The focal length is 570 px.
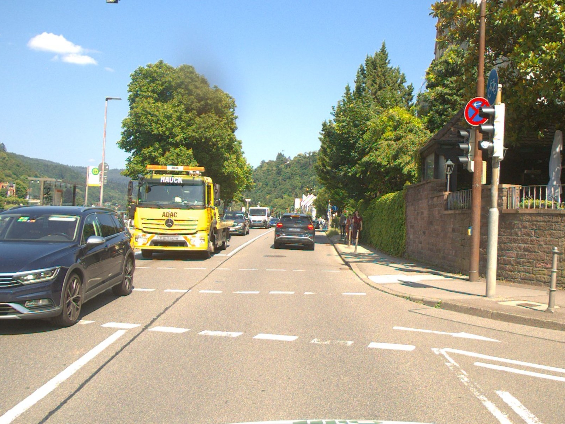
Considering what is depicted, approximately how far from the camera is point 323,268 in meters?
16.4

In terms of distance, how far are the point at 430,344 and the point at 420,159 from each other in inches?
562

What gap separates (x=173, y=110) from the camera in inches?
2411

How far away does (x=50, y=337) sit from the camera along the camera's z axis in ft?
22.9

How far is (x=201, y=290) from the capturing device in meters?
11.1

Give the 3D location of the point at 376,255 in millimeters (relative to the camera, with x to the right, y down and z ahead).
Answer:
(3433, 1540, 20768)

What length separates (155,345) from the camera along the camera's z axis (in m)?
6.50

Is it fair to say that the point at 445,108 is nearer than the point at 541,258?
No

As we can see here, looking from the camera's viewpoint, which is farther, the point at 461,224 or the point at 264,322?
the point at 461,224

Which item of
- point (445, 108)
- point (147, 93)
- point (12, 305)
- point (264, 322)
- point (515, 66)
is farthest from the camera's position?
point (147, 93)

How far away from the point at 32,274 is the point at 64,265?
0.41 m

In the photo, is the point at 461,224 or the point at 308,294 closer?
the point at 308,294

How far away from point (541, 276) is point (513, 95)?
5116 millimetres

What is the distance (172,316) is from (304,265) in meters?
9.16

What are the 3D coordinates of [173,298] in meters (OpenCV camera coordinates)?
(-1.89, 1.44, 10.07)

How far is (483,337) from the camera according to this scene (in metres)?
6.82

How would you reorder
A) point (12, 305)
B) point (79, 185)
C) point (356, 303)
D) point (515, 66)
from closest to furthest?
point (12, 305) → point (356, 303) → point (515, 66) → point (79, 185)

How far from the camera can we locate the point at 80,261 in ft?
25.3

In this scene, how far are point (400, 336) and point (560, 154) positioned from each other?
1078 centimetres

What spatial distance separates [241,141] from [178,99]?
382 inches

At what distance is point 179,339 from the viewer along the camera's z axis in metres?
6.84

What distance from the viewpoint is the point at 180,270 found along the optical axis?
49.3ft

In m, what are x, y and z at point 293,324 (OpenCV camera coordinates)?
(0.16, 1.43, 7.61)
